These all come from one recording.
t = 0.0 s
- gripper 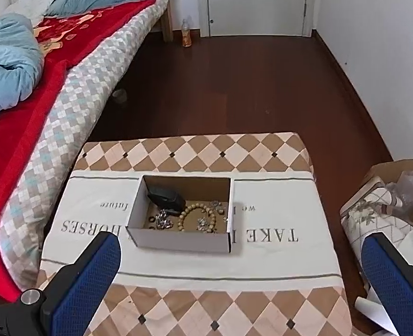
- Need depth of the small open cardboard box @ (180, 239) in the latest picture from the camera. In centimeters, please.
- Approximately 48.6 cm.
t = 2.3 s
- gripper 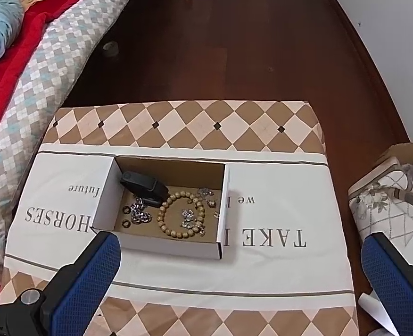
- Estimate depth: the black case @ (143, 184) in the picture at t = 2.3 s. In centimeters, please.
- Approximately 42.8 cm.
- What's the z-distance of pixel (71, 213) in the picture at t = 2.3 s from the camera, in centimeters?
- Approximately 46.2 cm.
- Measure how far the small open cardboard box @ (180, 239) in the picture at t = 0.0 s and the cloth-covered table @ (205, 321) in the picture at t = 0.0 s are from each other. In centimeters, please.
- Approximately 14.6 cm.
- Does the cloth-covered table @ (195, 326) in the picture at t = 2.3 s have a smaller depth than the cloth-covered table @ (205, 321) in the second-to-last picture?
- Yes.
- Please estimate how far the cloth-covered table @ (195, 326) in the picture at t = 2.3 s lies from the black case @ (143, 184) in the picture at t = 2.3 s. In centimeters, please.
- Approximately 21.7 cm.
